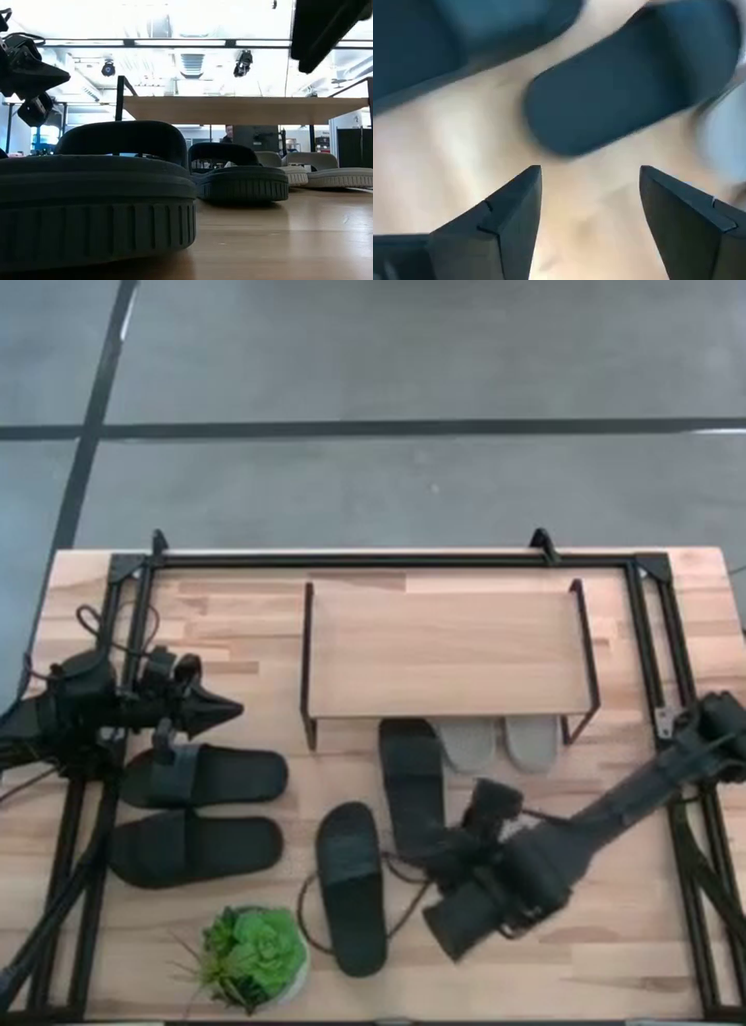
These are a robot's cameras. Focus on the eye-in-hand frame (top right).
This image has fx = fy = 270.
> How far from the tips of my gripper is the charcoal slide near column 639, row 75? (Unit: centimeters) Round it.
roughly 16 cm
